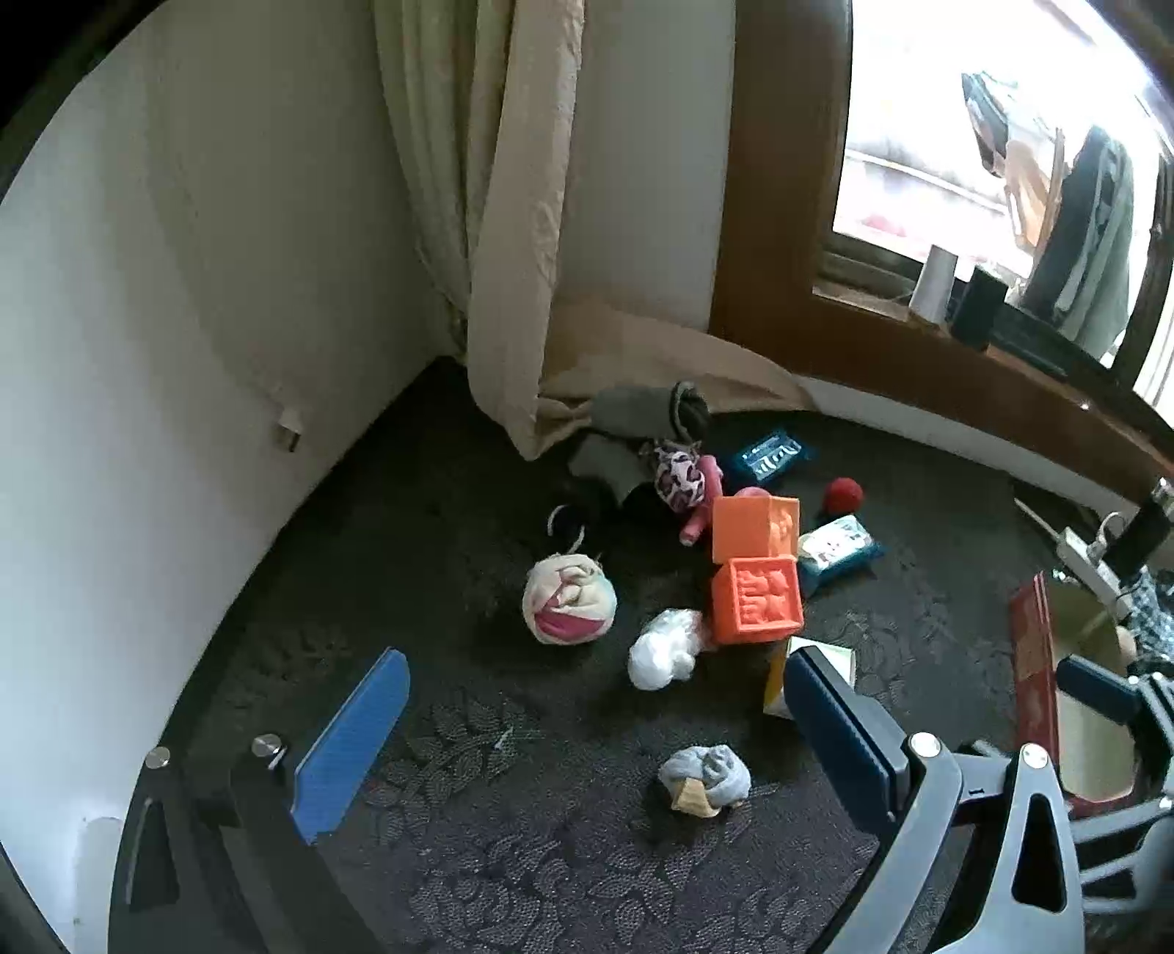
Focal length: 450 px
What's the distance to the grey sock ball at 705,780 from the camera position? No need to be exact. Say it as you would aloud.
twenty-three centimetres
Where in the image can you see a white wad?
665,650
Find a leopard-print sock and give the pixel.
679,478
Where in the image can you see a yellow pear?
not visible
